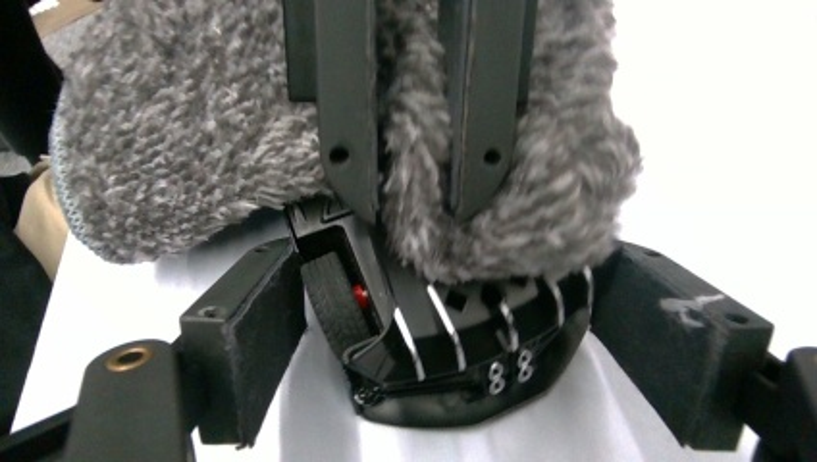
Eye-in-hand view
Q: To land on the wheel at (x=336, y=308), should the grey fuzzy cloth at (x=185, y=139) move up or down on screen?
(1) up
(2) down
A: 2
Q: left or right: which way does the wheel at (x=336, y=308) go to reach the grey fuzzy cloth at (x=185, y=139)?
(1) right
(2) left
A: 2
